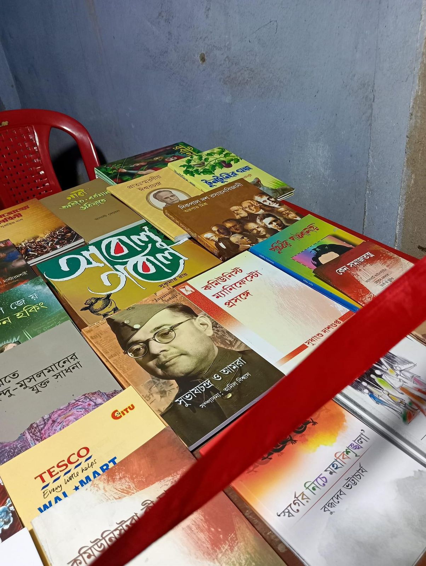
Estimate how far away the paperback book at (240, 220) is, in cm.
107.5
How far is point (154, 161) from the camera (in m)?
1.359
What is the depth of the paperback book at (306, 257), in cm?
97.9
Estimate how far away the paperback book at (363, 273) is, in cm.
89.5
